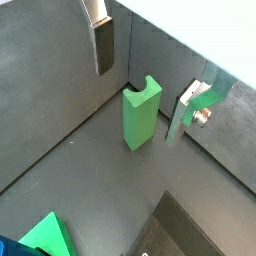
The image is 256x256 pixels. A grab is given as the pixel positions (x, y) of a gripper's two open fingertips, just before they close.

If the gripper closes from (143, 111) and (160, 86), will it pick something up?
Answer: No

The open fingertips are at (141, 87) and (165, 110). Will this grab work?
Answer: Yes

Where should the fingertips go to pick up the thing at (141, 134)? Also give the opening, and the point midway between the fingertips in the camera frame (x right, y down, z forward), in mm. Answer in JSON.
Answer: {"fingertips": [[121, 116], [161, 100]], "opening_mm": 81, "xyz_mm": [31, -28, 283]}

